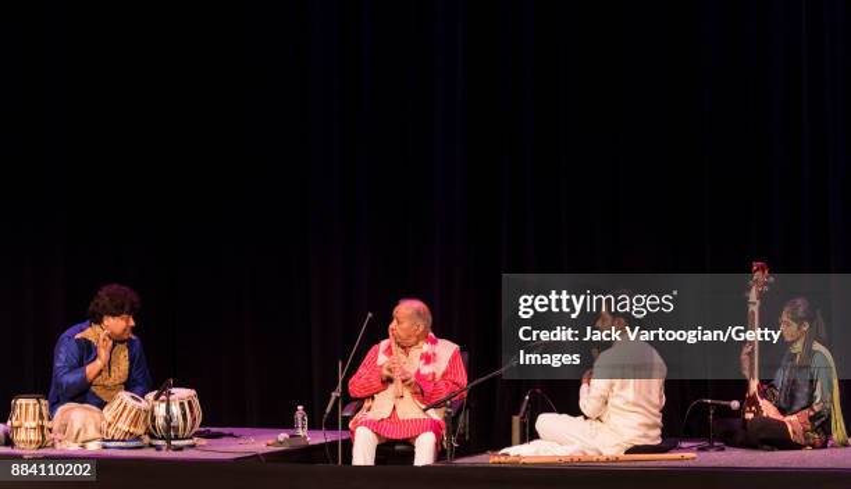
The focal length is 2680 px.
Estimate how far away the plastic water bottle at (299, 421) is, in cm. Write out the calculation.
Edge pixels: (300, 404), (301, 436)
Actual span across the view ≈ 17.2 cm
Apparent span = √((301 - 300)² + (436 - 404)²) = 32 px
Distance from the camera = focal length × actual span / apparent span = 2680 × 17.2 / 32 = 1440.5 cm
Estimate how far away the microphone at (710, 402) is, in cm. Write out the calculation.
Edge pixels: (697, 402), (740, 403)
Actual span across the view ≈ 21.2 cm
Apparent span = √((740 - 697)² + (403 - 402)²) = 43 px
Distance from the camera = focal length × actual span / apparent span = 2680 × 21.2 / 43 = 1321.3 cm
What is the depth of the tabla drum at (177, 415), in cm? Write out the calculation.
Edge pixels: (148, 413), (202, 413)
Actual span across the view ≈ 27.4 cm
Apparent span = 202 - 148 = 54 px
Distance from the camera = focal length × actual span / apparent span = 2680 × 27.4 / 54 = 1359.9 cm
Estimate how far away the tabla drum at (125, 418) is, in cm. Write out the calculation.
Edge pixels: (124, 390), (124, 440)
Actual span across the view ≈ 24.7 cm
Apparent span = 440 - 390 = 50 px
Distance from the camera = focal length × actual span / apparent span = 2680 × 24.7 / 50 = 1323.9 cm
